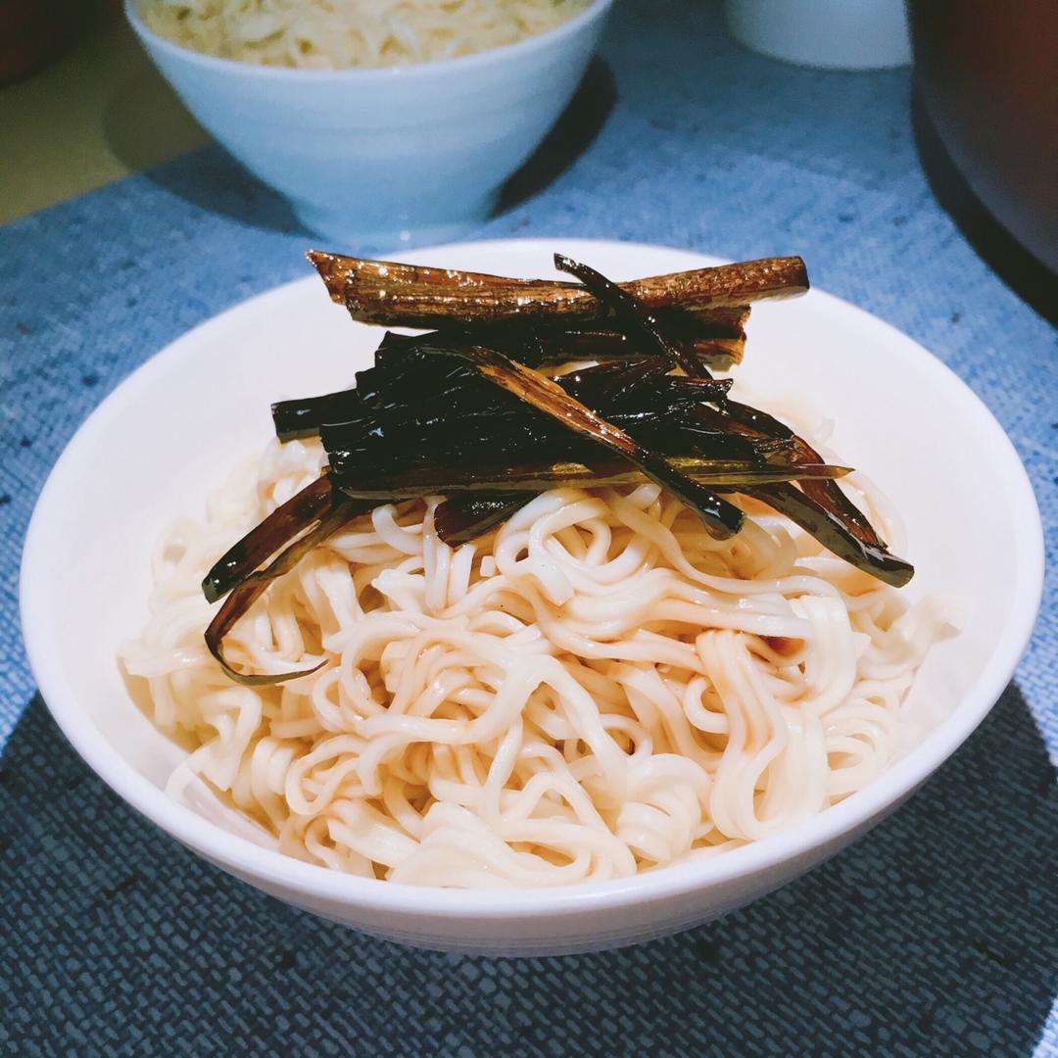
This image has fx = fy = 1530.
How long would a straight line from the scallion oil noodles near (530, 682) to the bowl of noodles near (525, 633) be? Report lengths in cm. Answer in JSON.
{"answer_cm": 1.4}
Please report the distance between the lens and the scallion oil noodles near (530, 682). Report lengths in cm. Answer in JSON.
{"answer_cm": 26.1}
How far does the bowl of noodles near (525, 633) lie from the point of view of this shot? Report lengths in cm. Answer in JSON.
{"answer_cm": 27.3}
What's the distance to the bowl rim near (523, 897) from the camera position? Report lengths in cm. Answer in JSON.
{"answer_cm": 22.0}
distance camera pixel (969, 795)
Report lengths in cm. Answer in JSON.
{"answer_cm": 29.1}
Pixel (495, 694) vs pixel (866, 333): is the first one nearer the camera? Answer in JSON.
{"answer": true}
